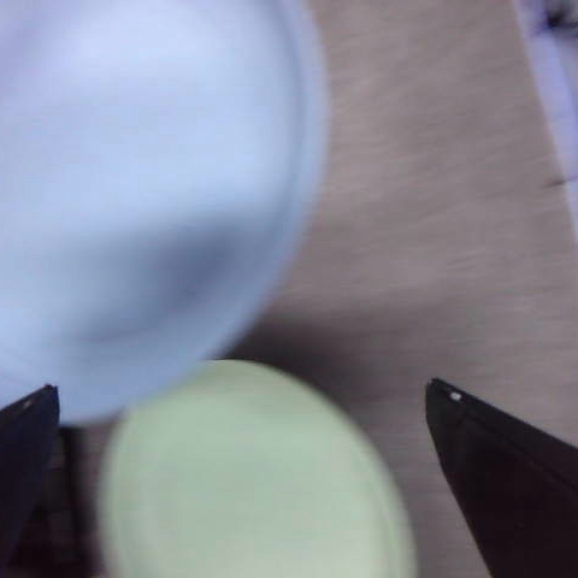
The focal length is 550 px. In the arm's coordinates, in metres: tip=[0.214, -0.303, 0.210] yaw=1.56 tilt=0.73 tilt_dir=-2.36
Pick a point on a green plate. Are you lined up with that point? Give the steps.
Green plate: at (239, 476)
Spot straight below the gripper: (439, 375)
Error right in the image: about -0.125 m
Error up in the image: about -0.064 m
Image right, in the arm's axes = (cos(yaw), sin(yaw)) = (cos(1.56), sin(1.56)) = (0.011, 1.000)
Image up, in the arm's axes = (-sin(yaw), cos(yaw)) = (-1.000, 0.011)
Move = error right * image right + error up * image up = -0.125 * (0.011, 1.000) + (-0.064) * (-1.000, 0.011) = (0.063, -0.126) m
Target = tip + move = (0.214, -0.303) + (0.063, -0.126) = (0.277, -0.429) m
Length of the move = sqrt(0.063^2 + (-0.126)^2) = 0.141 m
Lined up (within 0.02 m)? 0.141 >= 0.02, so no
